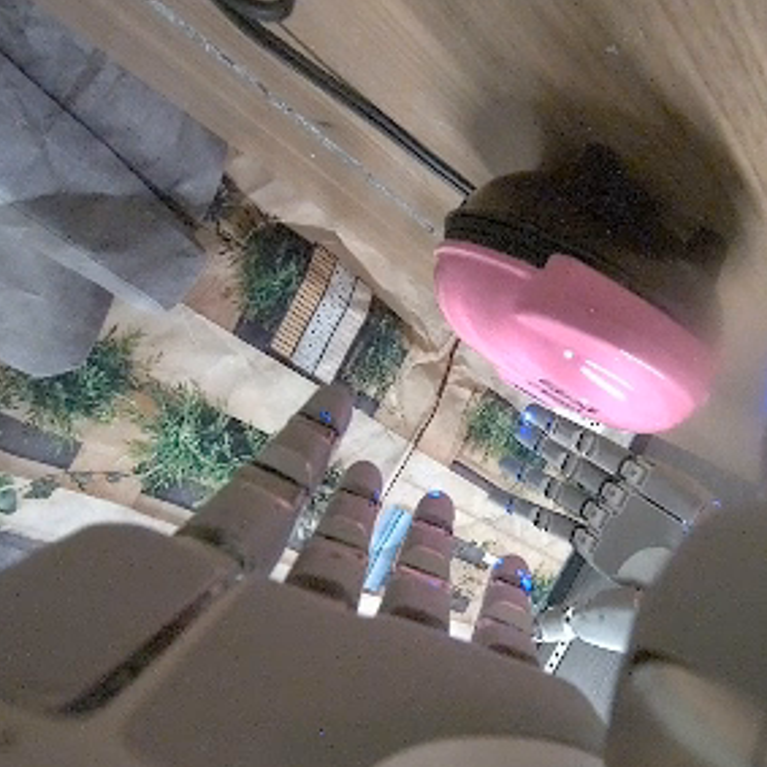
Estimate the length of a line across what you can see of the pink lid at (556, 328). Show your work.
Real size ≈ 10.3 cm
Edges: (437, 256), (692, 410)
Apparent size = √((692 − 437)² + (410 − 256)²) = 298 px
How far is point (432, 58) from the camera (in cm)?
21.2
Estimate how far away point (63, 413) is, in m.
0.568
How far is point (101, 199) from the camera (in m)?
0.556
